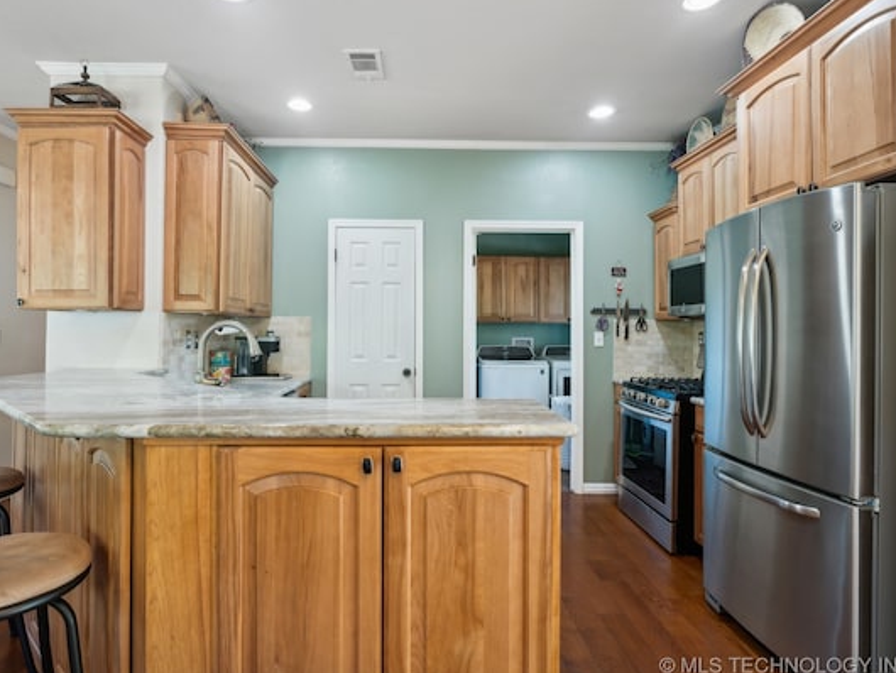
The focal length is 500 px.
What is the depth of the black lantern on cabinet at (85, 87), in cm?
256.8
